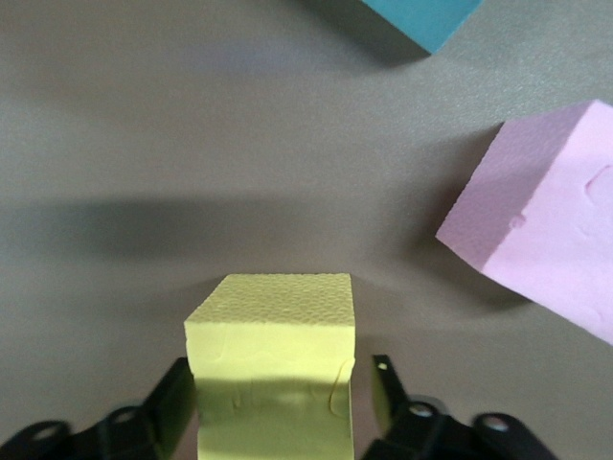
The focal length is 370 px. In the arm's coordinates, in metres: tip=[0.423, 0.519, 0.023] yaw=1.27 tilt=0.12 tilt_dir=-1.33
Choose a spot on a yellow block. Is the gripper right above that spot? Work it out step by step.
Yellow block: pixel (272, 355)
Where the gripper would land: (284, 366)
Offset right in the image ~ 0.003 m
Offset up in the image ~ 0.025 m
Image right, in the arm's axes = (cos(yaw), sin(yaw)) = (cos(1.27), sin(1.27)) = (0.296, 0.955)
Image up, in the arm's axes = (-sin(yaw), cos(yaw)) = (-0.955, 0.296)
Move = offset right * image right + offset up * image up = 0.003 * (0.296, 0.955) + 0.025 * (-0.955, 0.296) = (-0.023, 0.010) m
Target = tip + move = (0.423, 0.519) + (-0.023, 0.010) = (0.400, 0.529) m
Distance to move = sqrt((-0.023)**2 + 0.010**2) = 0.025 m
Lined up (within 0.02 m)? 0.025 >= 0.02, so no
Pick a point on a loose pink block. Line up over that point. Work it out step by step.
Loose pink block: pixel (546, 240)
Where the gripper would land: (284, 366)
Offset right in the image ~ 0.089 m
Offset up in the image ~ 0.064 m
Image right, in the arm's axes = (cos(yaw), sin(yaw)) = (cos(1.27), sin(1.27)) = (0.296, 0.955)
Image up, in the arm's axes = (-sin(yaw), cos(yaw)) = (-0.955, 0.296)
Move = offset right * image right + offset up * image up = 0.089 * (0.296, 0.955) + 0.064 * (-0.955, 0.296) = (-0.035, 0.104) m
Target = tip + move = (0.423, 0.519) + (-0.035, 0.104) = (0.388, 0.623) m
Distance to move = sqrt((-0.035)**2 + 0.104**2) = 0.110 m
Lined up to begin with (within 0.02 m)? 0.110 >= 0.02, so no
